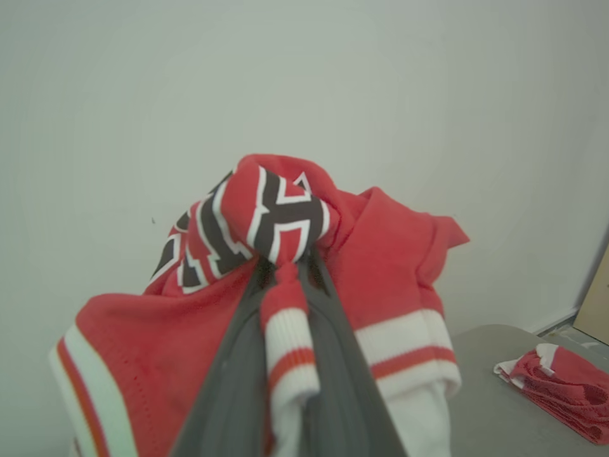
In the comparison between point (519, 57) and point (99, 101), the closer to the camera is point (99, 101).
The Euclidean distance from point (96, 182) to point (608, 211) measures 58.5 in.
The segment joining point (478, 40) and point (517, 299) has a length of 27.4 in.
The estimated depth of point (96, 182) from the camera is 13.8 in.
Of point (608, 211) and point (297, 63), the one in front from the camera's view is point (297, 63).
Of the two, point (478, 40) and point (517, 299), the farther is point (517, 299).
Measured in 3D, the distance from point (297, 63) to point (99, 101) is 10.5 in.
